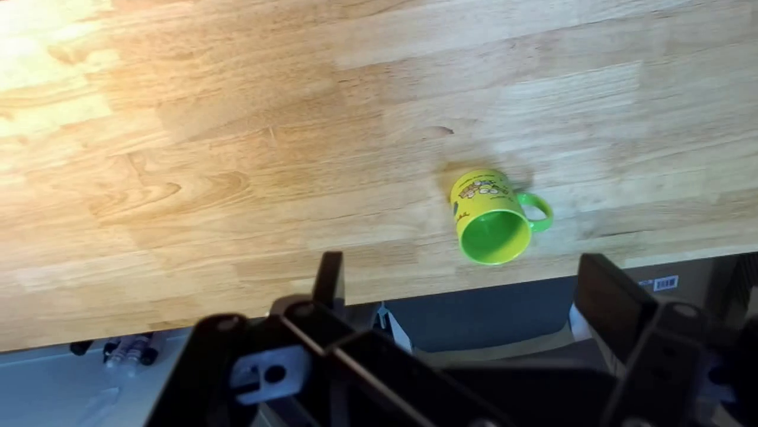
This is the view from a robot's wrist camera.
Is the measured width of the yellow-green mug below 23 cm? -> Yes
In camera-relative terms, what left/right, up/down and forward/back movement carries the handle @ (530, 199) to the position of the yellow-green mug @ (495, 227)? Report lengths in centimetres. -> Left 3.8 cm, down 3.7 cm, forward 2.5 cm
